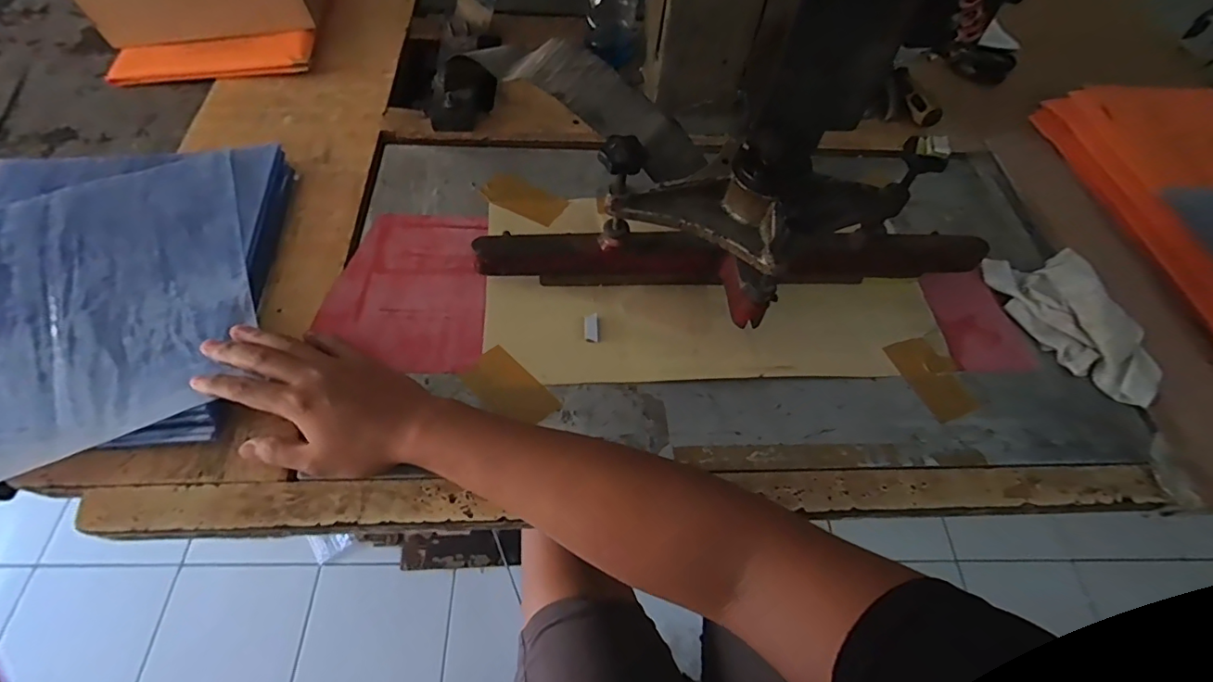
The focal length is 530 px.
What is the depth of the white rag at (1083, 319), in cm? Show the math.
Endpoints: (997, 260), (1146, 407)
Real span ≈ 20.8 cm
Span in pixels = √((1146 - 997)² + (407 - 260)²) = 209 px
Depth = focal length × real span / span in pixels = 530 × 20.8 / 209 = 52.7 cm
